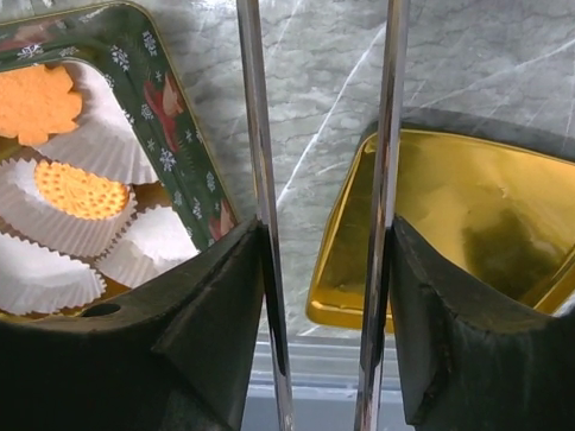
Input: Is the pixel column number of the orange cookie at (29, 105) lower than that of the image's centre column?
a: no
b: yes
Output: b
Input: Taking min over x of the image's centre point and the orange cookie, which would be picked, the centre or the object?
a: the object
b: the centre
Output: a
